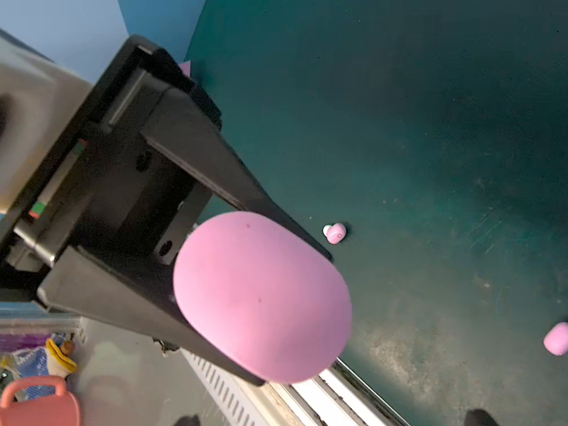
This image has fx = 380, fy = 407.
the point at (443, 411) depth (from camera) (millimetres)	284
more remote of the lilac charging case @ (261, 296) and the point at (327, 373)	point at (327, 373)
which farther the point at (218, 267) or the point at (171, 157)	point at (171, 157)
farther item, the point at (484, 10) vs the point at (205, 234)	point at (484, 10)
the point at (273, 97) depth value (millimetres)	509
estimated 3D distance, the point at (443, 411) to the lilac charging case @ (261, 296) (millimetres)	252
